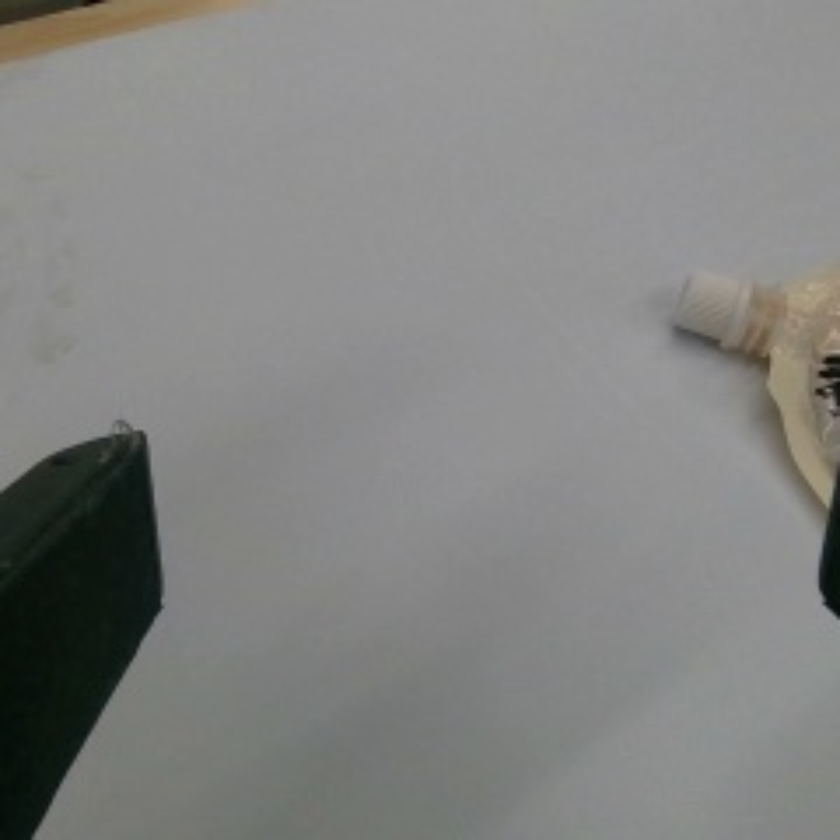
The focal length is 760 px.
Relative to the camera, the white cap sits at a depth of twenty-one centimetres.
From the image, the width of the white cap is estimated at two centimetres.
